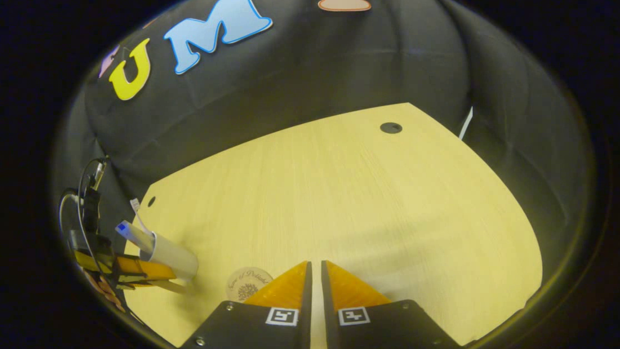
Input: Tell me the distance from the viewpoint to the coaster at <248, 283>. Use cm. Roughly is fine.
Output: ~22 cm
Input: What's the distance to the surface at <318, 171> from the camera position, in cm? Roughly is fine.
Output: ~36 cm
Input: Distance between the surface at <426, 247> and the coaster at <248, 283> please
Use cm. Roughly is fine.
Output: ~27 cm
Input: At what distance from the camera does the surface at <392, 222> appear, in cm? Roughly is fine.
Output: ~23 cm
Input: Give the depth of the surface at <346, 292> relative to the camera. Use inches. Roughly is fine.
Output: ~3 in
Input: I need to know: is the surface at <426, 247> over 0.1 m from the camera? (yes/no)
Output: yes
